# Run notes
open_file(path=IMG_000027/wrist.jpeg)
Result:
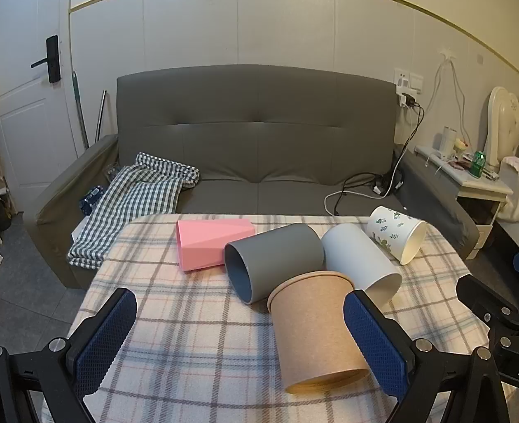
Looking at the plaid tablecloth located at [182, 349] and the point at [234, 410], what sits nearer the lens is the point at [234, 410].
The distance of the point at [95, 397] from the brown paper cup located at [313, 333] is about 8 inches.
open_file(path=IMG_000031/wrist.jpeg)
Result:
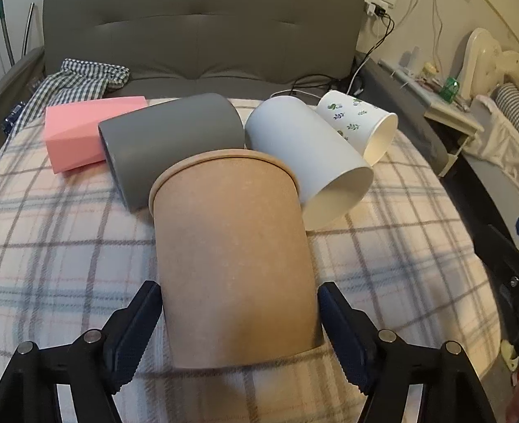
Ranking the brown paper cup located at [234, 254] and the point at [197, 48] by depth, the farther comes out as the point at [197, 48].
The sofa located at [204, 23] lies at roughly 25 inches from the camera.
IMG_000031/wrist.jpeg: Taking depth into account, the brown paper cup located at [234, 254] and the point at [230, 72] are 33 inches apart.
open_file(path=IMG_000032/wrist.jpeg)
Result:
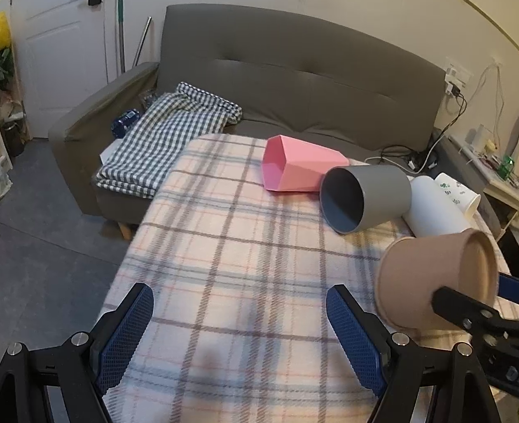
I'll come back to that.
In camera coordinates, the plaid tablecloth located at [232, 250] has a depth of 9 inches.
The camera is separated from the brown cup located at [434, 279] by 5 inches.
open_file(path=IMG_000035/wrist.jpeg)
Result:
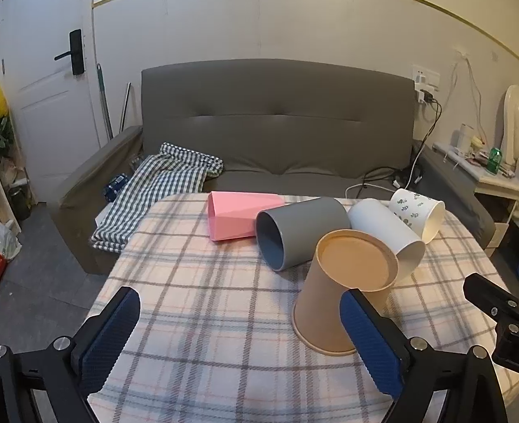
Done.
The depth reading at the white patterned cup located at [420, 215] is 13 inches.
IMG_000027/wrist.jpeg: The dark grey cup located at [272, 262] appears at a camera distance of 10 inches.
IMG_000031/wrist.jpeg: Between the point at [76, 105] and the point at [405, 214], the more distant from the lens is the point at [405, 214].
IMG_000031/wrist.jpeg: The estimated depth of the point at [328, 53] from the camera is 30 inches.
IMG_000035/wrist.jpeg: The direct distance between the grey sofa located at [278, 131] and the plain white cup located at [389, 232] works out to 30 inches.
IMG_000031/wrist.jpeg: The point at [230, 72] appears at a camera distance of 31 inches.
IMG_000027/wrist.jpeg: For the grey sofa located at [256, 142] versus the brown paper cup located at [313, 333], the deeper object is the grey sofa.
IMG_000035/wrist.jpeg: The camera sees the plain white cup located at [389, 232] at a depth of 10 inches.
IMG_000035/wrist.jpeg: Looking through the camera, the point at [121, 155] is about 34 inches away.
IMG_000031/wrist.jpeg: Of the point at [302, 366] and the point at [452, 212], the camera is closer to the point at [302, 366].
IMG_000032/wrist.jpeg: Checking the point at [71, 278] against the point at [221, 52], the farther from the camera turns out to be the point at [221, 52].
